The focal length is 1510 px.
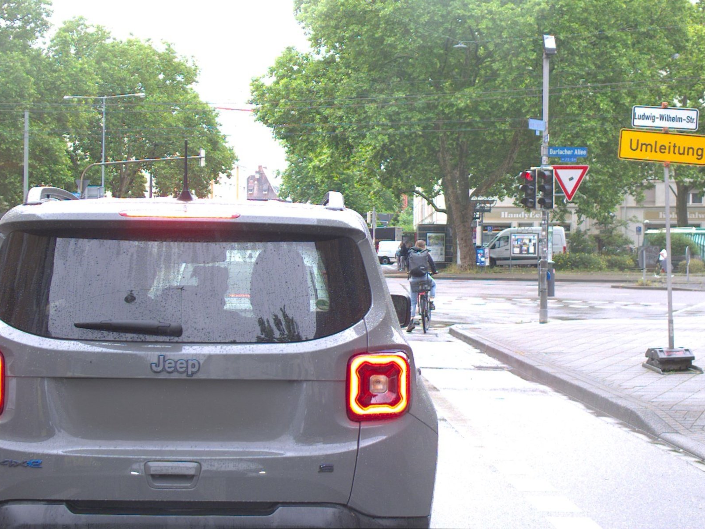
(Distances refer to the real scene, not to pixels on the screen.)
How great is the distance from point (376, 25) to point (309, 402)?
67.7 metres

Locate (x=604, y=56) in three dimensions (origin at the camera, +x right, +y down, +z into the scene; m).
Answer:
(12.14, -9.95, 72.81)

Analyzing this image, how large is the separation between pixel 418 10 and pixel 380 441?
222 feet

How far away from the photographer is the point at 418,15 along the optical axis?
232 ft

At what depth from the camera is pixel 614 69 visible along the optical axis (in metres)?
71.1

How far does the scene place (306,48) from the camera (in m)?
78.5

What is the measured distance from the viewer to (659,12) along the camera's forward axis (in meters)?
72.2

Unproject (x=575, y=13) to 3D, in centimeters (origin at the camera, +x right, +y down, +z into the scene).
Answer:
(1056, -1182, 7164)

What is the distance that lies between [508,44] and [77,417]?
7584cm

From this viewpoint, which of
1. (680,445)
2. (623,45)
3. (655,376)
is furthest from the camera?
(623,45)

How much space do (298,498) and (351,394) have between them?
0.39m

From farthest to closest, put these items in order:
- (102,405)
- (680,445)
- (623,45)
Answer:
(623,45)
(680,445)
(102,405)

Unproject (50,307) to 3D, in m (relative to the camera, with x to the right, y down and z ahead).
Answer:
(-0.98, 0.14, 4.87)

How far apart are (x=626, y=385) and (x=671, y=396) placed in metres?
1.18

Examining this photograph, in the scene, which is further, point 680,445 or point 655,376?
point 655,376

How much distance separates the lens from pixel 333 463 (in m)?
4.84

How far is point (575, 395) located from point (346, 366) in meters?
11.6

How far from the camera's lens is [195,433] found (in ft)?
15.8

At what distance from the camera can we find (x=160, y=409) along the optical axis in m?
4.78

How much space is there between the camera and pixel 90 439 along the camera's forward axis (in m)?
4.75

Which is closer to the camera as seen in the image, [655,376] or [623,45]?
[655,376]

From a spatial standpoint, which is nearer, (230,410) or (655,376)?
(230,410)

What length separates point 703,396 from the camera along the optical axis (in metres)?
14.4
